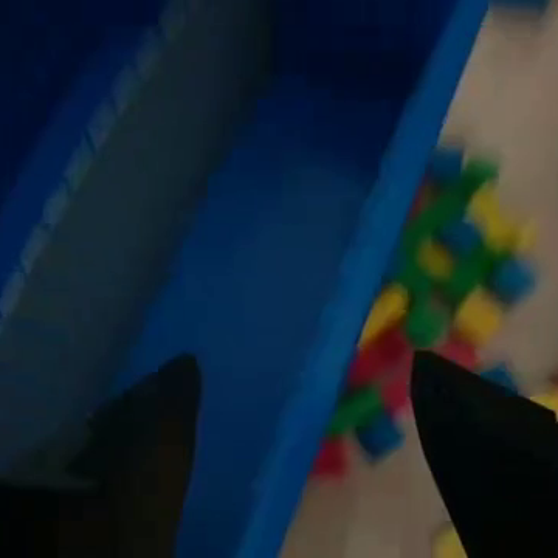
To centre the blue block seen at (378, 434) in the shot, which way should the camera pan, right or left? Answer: right
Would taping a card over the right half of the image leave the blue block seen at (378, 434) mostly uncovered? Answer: no
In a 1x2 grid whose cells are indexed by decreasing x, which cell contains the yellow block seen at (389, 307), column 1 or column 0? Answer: column 0
